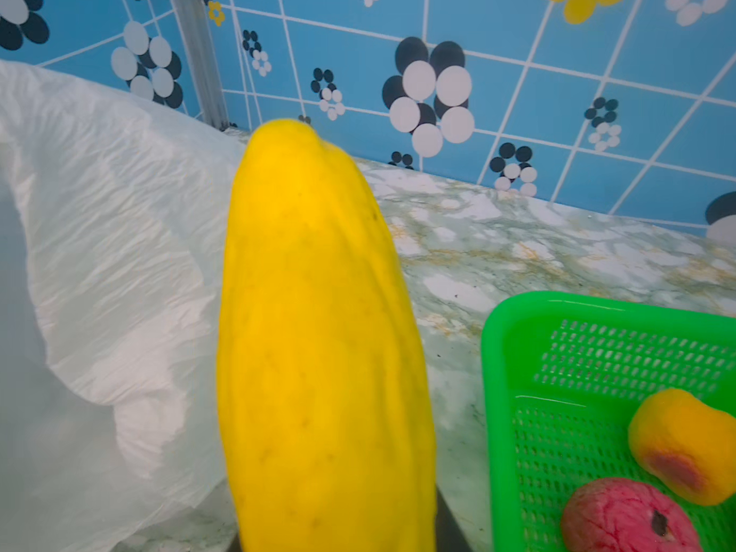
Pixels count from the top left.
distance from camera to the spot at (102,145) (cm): 16.5
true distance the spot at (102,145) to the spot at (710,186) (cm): 69.1
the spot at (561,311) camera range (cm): 30.5
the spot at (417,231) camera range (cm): 51.7
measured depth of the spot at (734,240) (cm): 54.2
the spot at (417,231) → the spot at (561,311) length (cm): 24.6
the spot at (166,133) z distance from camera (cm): 19.9
